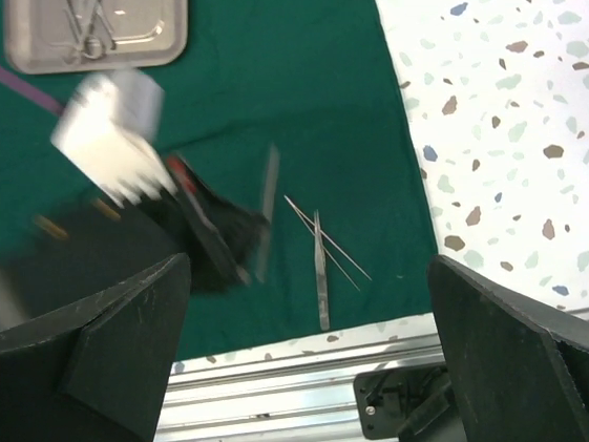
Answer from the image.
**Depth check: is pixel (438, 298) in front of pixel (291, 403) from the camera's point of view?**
Yes

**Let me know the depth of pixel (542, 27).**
About 404 mm from the camera.

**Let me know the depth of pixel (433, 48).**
It's roughly 428 mm from the lens.

